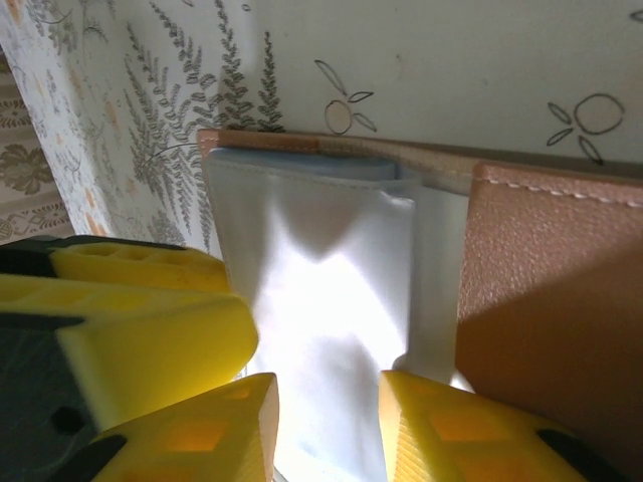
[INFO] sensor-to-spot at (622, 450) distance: 2.5 inches
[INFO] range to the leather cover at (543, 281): 2.4 inches
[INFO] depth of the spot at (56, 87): 11.6 inches
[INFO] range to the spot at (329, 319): 4.0 inches
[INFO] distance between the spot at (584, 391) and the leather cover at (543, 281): 0.8 inches
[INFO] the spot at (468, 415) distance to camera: 2.7 inches
